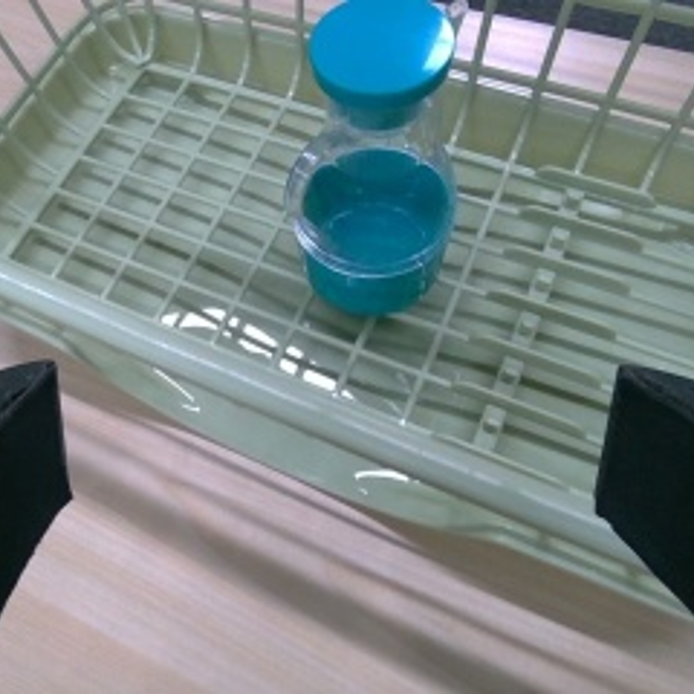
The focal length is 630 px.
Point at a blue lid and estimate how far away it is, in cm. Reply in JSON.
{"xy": [380, 39], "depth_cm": 18.4}
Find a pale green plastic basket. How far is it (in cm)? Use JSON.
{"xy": [56, 148], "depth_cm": 34.4}
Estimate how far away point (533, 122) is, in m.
0.295
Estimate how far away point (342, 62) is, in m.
0.181
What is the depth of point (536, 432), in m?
0.258
